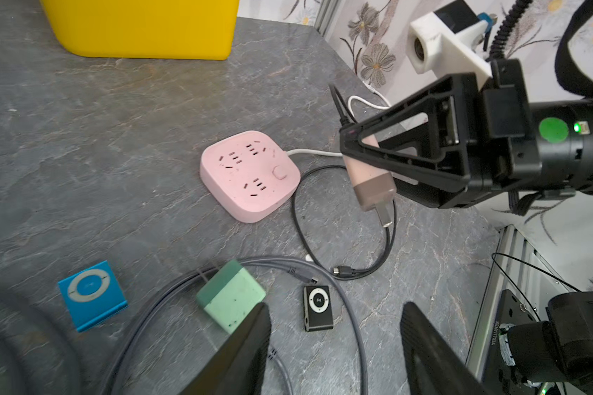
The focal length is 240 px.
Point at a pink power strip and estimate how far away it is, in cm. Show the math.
Location: (250, 175)
Edge pixels: (221, 140), (277, 208)
Apparent span = sqrt((277 - 221)^2 + (208 - 140)^2) = 88 px
Real span: about 10.1 cm
Depth = focal length * real span / apparent span = 240 * 10.1 / 88 = 27.5 cm
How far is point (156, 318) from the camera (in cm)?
19.6
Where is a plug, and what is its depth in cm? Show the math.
Location: (373, 182)
Edge pixels: (356, 194), (394, 180)
Apparent span = sqrt((394 - 356)^2 + (194 - 180)^2) = 40 px
Real span: about 2.6 cm
Depth = focal length * real span / apparent span = 240 * 2.6 / 40 = 15.6 cm
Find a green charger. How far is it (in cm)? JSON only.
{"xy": [231, 294], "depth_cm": 20.4}
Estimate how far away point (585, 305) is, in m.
0.280
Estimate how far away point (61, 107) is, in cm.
24.8
